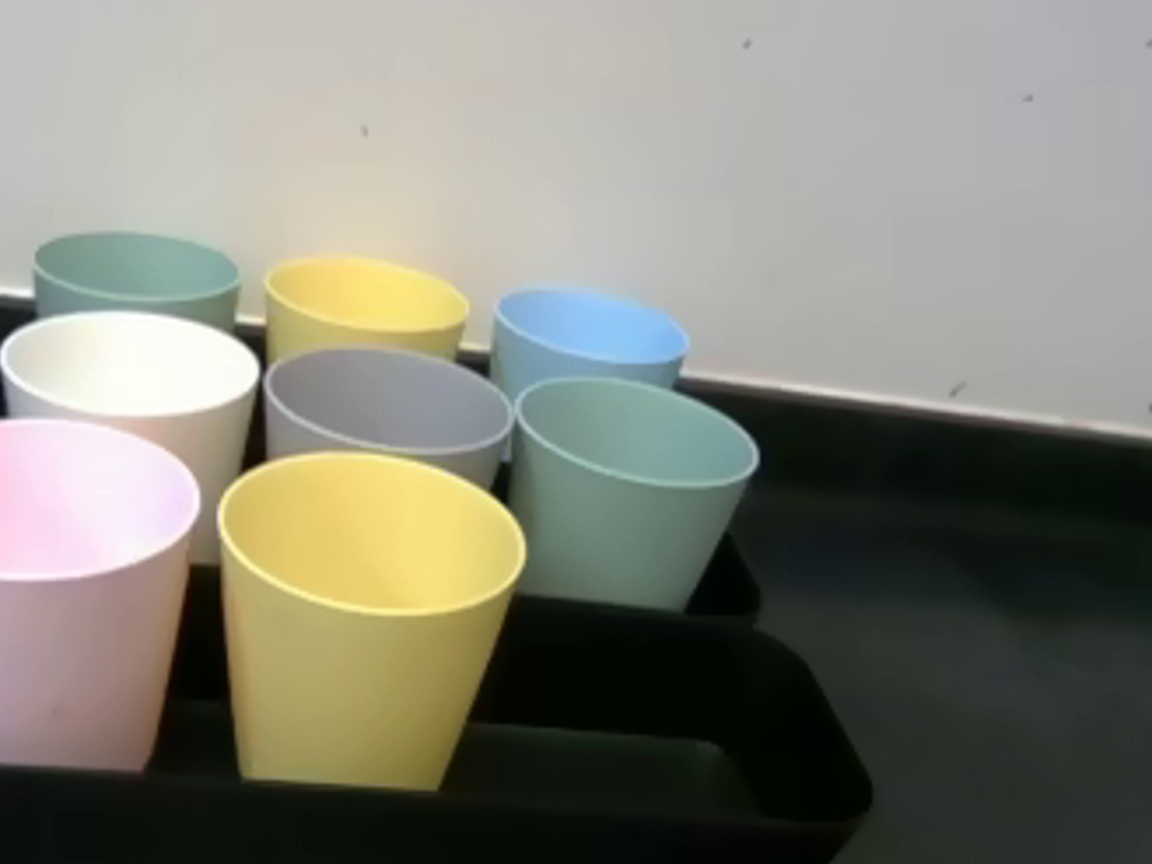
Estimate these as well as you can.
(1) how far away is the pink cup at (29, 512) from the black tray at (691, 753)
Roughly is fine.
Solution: Between the black tray at (691, 753) and the pink cup at (29, 512), the distance is 208 millimetres.
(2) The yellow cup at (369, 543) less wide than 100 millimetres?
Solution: Yes
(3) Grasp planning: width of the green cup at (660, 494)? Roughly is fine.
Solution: From the image, the width of the green cup at (660, 494) is estimated at 65 millimetres.
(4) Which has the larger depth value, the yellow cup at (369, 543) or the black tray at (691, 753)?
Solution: Looking at the yellow cup at (369, 543) and the black tray at (691, 753), the one further back is the black tray.
